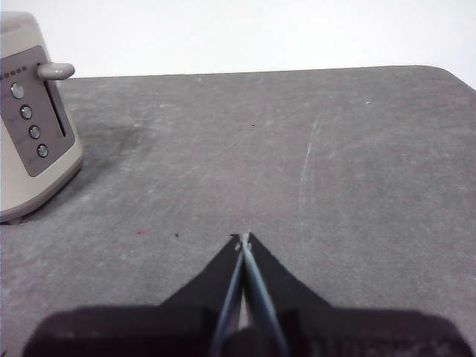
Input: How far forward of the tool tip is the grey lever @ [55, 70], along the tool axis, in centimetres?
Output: 24.0
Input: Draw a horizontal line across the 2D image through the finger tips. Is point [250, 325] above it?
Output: no
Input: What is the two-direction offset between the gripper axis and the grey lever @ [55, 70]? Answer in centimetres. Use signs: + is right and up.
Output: [-18.4, 5.1]
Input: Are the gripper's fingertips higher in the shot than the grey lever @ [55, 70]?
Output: no
